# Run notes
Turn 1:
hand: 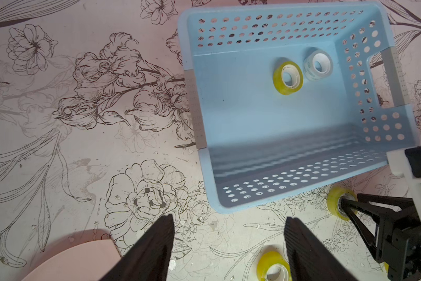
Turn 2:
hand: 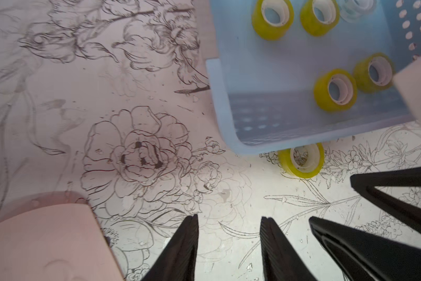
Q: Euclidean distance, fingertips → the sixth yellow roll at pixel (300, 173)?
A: 12.1 centimetres
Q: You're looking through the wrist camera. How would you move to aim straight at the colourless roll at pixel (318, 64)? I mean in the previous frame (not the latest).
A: right: 15.5 centimetres and up: 3.9 centimetres
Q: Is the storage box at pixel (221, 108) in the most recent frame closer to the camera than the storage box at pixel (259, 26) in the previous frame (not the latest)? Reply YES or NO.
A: YES
